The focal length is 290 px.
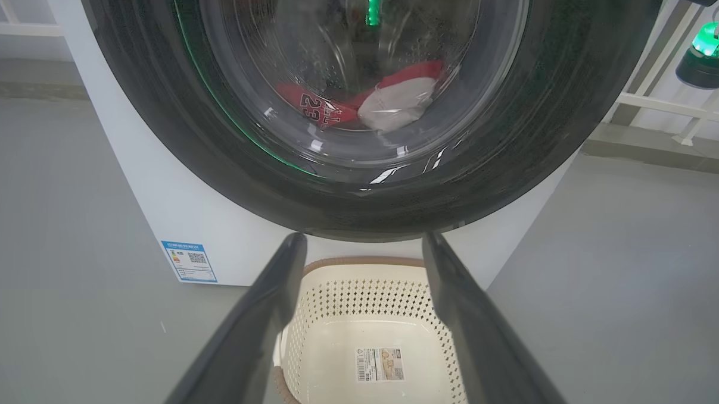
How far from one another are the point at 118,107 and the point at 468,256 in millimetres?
505

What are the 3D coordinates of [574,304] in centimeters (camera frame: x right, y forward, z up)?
(43.8, 58.4, -21.1)

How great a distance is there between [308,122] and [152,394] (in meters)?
0.452

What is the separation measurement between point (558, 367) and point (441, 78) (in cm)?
51.3

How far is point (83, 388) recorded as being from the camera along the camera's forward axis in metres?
0.412

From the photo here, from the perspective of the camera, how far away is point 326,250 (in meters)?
0.462

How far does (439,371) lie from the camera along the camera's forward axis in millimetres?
459

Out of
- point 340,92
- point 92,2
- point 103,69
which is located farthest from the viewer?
point 340,92

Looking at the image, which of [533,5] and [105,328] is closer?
[533,5]

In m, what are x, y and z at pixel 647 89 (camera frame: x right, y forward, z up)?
(1.093, 1.025, 0.426)

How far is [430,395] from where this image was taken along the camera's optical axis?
43.5cm

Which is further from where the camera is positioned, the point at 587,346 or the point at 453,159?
the point at 587,346

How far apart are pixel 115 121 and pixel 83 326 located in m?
0.394

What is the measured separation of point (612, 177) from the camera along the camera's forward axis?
975 mm

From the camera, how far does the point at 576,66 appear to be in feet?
0.771

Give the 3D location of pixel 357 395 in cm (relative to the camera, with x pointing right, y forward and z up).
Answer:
(-0.4, 42.8, -28.4)

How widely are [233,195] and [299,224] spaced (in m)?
0.084

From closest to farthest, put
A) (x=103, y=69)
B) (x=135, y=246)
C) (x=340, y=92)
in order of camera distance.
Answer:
1. (x=103, y=69)
2. (x=340, y=92)
3. (x=135, y=246)

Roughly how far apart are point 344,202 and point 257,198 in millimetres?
102

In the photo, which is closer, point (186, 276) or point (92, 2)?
point (92, 2)

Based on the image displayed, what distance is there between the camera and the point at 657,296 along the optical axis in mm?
615

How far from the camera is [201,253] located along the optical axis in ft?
1.556

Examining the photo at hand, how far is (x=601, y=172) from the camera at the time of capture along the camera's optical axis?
995 mm
